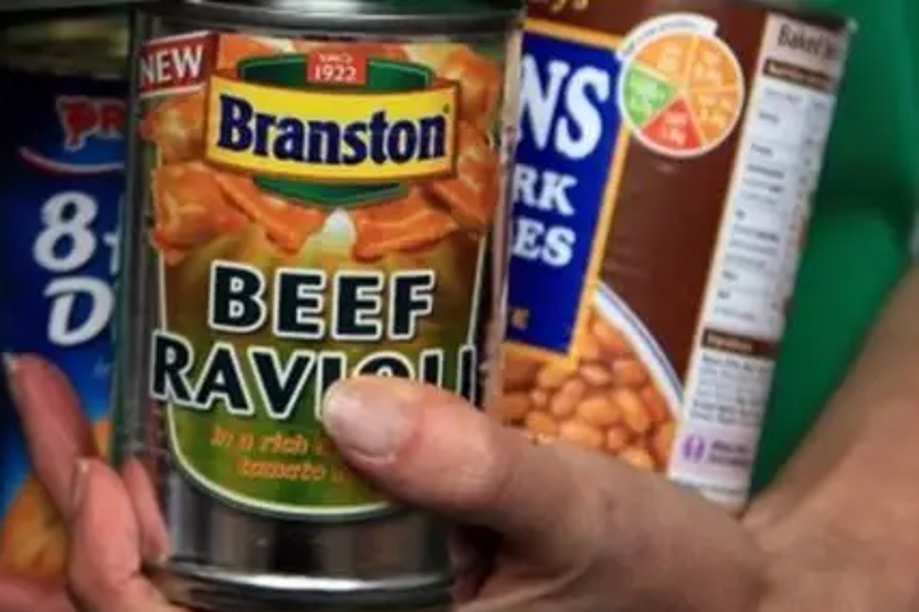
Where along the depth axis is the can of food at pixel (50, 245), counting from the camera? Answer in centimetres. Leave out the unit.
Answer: 73.4
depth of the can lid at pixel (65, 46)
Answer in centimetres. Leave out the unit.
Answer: 73.0
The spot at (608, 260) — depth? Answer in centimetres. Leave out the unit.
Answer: 71.5
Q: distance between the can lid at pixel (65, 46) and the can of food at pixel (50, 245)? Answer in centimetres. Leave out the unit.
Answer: 4.0
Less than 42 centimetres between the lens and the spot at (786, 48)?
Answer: no
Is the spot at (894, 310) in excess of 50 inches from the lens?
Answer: no
